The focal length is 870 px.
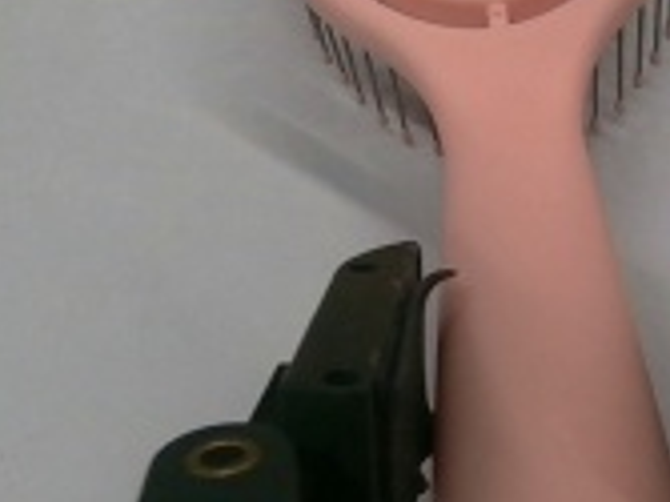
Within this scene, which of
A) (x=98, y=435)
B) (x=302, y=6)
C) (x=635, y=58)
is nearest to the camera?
(x=98, y=435)

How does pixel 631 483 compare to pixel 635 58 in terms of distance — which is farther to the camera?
pixel 635 58

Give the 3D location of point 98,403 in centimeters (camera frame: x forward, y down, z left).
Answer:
(13.2, 2.2, 3.3)

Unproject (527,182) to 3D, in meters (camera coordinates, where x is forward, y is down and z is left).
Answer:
(0.099, -0.008, -0.022)

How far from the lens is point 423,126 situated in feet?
0.489

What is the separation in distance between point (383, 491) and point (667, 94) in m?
0.106

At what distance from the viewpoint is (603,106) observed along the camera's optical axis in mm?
150

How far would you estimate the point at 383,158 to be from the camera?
15.2 centimetres

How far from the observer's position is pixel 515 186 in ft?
0.319

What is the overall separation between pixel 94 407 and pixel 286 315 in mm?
30

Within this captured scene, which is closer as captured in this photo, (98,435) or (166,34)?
(98,435)

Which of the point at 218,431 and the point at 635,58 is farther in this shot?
the point at 635,58

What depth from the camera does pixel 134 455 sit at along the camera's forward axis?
0.126 m

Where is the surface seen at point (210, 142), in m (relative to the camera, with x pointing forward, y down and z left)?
(0.160, -0.019, 0.021)

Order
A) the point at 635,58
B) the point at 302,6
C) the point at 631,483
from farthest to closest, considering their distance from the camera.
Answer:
the point at 302,6, the point at 635,58, the point at 631,483

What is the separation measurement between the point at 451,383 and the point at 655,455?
0.021 m

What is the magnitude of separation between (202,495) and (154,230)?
0.287 feet

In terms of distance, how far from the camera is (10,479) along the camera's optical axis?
12.7 cm

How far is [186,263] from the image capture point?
0.475ft

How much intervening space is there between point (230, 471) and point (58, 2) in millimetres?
144

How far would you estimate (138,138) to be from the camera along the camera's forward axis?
163 mm

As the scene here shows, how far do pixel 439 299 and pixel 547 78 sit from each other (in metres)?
0.042

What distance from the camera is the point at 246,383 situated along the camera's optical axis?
0.130 metres
